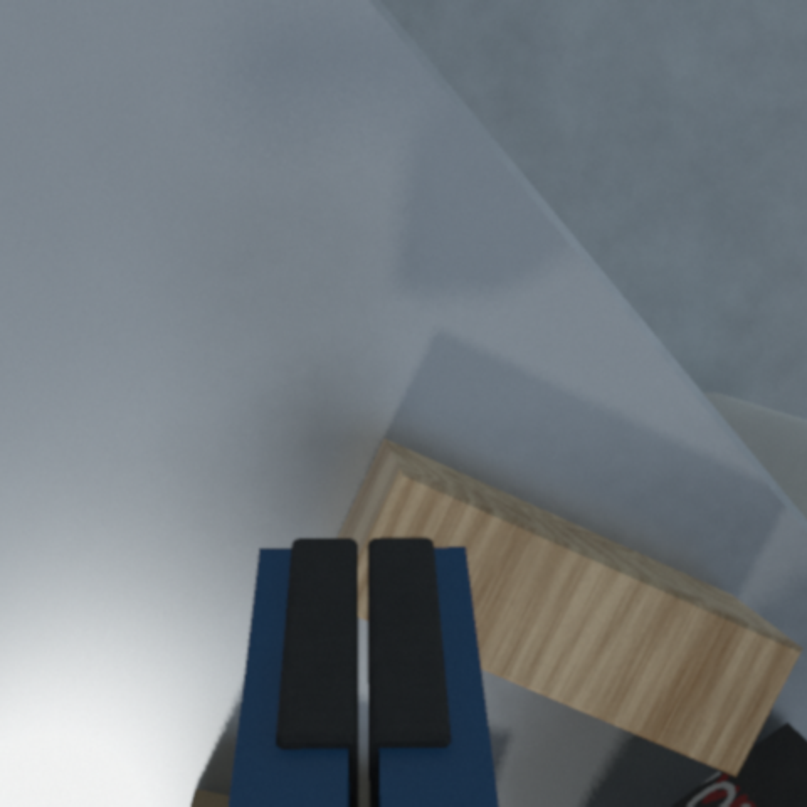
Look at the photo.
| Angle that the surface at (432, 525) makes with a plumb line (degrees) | 90 |
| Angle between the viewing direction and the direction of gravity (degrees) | 10 |
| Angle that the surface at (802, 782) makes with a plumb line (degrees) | 0 |
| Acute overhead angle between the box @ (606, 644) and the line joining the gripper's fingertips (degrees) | 25 |
